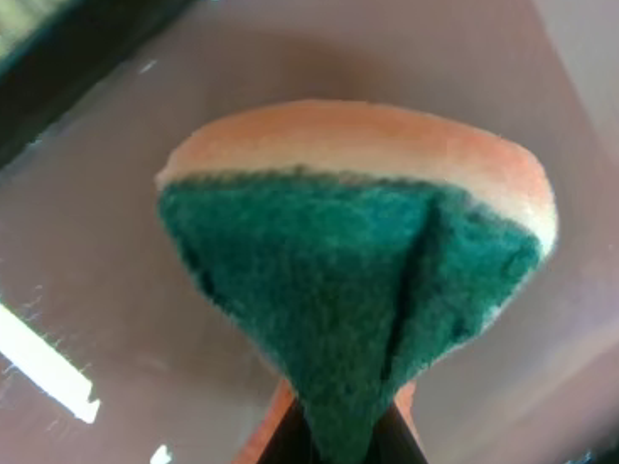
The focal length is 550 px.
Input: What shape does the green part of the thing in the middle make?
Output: A fan or rough triangle
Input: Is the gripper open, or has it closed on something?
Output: It looks closed, pinching the soft item at the bottom of the view.
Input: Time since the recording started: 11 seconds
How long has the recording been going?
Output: 11 seconds
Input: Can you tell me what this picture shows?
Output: A close-up of a soft green and orange sponge-like item pinched at the bottom so it fans out, above a blurry, shiny brownish surface.
Input: Where along the depth axis is the spot at (x=609, y=309), counting from the camera?
Output: 15.2 cm
